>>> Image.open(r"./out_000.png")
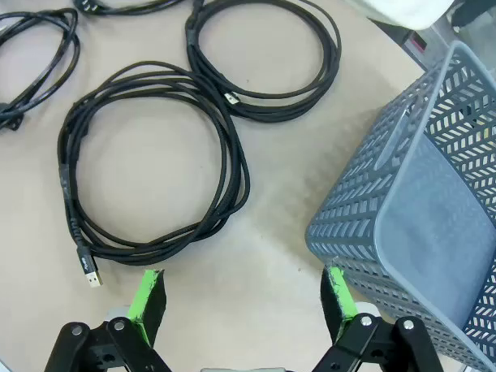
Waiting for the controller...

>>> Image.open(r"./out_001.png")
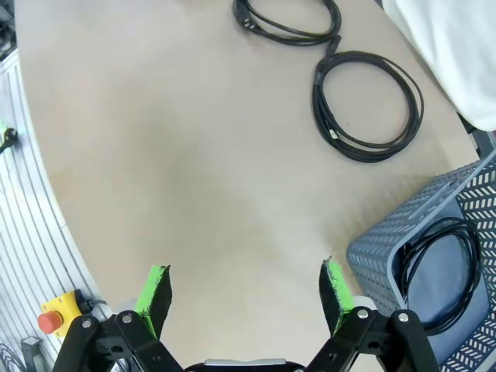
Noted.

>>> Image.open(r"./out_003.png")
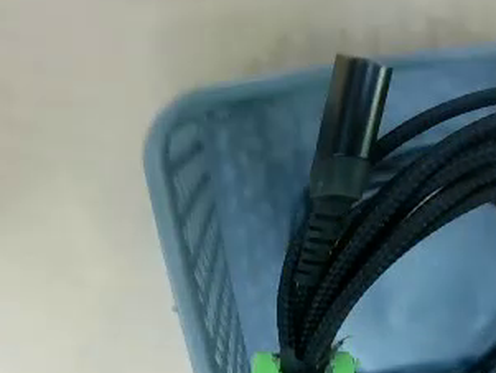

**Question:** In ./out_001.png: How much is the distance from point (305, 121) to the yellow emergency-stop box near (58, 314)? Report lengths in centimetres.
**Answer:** 51.5

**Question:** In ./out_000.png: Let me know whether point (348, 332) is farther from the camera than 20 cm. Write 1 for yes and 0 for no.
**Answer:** 0

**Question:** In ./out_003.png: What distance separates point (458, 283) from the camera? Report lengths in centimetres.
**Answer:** 34.1

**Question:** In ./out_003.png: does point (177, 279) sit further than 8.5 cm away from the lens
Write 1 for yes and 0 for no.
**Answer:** 1

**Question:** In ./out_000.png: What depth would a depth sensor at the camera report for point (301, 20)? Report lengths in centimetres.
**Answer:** 30.7

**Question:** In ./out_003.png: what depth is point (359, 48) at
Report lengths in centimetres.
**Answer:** 31.5

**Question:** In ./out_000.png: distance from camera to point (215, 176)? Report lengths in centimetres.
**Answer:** 25.8

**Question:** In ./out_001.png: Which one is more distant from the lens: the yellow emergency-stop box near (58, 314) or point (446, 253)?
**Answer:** yellow emergency-stop box near (58, 314)

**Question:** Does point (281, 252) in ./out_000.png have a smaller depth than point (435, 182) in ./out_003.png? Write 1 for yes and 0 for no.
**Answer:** 0

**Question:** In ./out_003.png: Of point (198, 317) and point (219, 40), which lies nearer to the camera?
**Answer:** point (198, 317)

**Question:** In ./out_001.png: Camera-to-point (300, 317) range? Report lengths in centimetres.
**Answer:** 32.3

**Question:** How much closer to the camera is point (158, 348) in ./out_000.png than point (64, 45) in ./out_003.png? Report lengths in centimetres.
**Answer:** 8.8

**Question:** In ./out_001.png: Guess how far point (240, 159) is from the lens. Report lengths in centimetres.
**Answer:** 33.9

